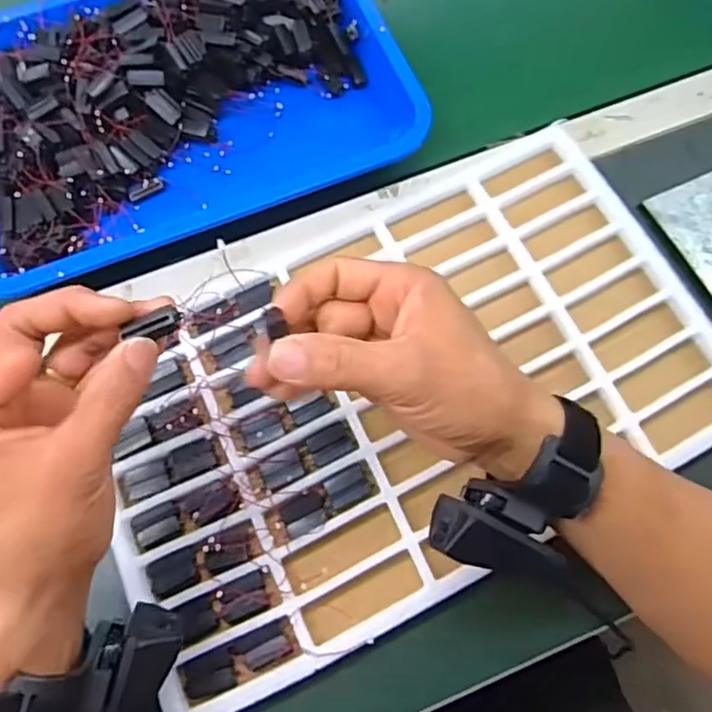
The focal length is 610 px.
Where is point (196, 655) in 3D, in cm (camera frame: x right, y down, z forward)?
(-9.3, 17.3, 36.7)

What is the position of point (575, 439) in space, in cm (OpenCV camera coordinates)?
(10.6, 3.9, 30.0)

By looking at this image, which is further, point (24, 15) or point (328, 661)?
point (24, 15)

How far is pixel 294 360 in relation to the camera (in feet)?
0.91

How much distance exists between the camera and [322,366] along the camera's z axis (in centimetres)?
27.0

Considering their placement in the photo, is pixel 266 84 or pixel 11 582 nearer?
pixel 11 582

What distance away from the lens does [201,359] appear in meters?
0.42

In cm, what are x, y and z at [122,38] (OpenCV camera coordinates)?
(-18.6, -25.3, 46.9)

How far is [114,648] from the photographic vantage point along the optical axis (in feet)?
1.04

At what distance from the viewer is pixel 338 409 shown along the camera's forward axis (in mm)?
408

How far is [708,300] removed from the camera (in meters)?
0.43

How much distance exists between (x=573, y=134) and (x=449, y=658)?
0.39 meters

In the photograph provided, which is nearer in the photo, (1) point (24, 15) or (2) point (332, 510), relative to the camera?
(2) point (332, 510)

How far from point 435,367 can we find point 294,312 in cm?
7.3

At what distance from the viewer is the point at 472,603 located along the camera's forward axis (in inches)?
14.76

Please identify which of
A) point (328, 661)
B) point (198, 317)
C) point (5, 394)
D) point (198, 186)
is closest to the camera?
point (5, 394)

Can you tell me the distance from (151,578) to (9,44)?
436 mm

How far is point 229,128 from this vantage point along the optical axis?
0.50 metres

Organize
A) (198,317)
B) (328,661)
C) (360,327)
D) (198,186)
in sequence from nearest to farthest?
(360,327) → (328,661) → (198,317) → (198,186)

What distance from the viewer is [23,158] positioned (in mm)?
455

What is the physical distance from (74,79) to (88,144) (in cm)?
5.2

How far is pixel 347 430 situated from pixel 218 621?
138 millimetres

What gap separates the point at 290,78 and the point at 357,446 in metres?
0.32
